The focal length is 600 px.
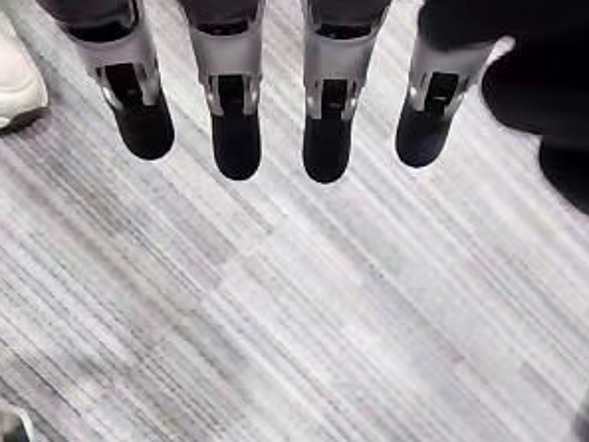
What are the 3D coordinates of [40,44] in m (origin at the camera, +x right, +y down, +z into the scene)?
(-0.259, -0.176, 0.657)

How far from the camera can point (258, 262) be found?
640mm

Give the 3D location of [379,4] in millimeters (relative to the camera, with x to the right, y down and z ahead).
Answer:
(17, -41, 124)

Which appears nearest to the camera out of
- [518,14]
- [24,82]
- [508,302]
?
[518,14]

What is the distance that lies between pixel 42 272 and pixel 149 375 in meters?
0.14

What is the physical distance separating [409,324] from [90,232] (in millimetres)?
355

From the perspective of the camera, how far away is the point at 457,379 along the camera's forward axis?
0.67 meters

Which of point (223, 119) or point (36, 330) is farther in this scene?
point (36, 330)

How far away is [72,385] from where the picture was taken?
52.0 cm

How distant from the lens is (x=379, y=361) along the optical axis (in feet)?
2.10

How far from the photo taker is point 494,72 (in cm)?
7.2

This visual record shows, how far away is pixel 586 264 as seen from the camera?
825mm

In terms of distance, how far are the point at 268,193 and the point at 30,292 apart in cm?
26.8

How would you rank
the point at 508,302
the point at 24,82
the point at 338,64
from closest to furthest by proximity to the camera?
1. the point at 338,64
2. the point at 24,82
3. the point at 508,302

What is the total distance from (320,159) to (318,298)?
0.47 metres

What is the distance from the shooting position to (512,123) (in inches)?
2.86

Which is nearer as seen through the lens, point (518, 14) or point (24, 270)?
point (518, 14)

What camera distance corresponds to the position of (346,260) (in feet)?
2.23

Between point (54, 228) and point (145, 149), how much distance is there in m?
0.45

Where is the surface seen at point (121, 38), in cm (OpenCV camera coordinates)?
(-3.3, -3.5, 12.4)

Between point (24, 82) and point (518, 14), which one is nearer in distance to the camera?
point (518, 14)

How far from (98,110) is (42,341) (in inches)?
9.91

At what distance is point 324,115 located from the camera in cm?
16.7
